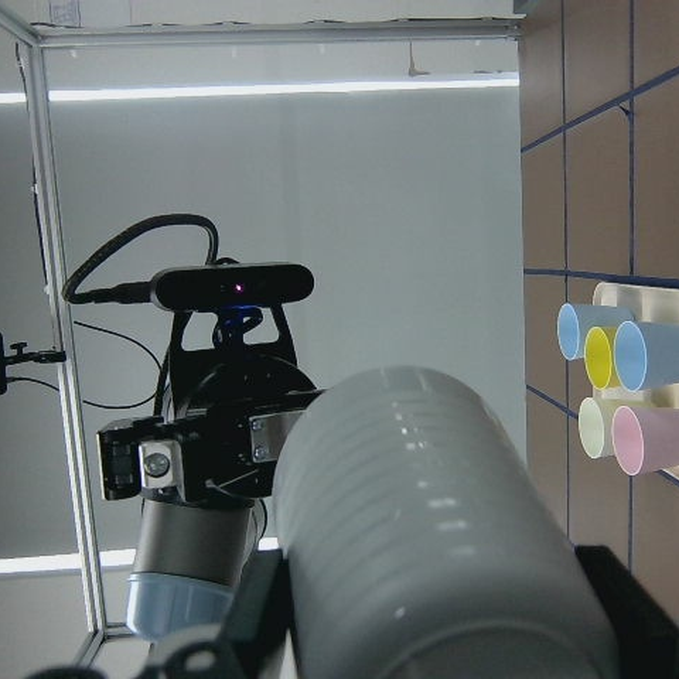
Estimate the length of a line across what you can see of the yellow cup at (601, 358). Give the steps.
Physical span ≈ 7.3 cm
Opposite edges: (599, 327), (603, 387)
Span in pixels = √((603 − 599)² + (387 − 327)²) = 60 px
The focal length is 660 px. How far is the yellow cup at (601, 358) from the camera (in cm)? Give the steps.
Distance from the camera = focal length × physical span ÷ span in pixels = 660 × 7.3 ÷ 60 = 80.3 cm
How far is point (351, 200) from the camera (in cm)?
205.9
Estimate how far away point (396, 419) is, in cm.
15.5
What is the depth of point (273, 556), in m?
0.149
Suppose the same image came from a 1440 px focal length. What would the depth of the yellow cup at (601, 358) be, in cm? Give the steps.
Distance from the camera = focal length × physical span ÷ span in pixels = 1440 × 7.3 ÷ 60 = 175.2 cm
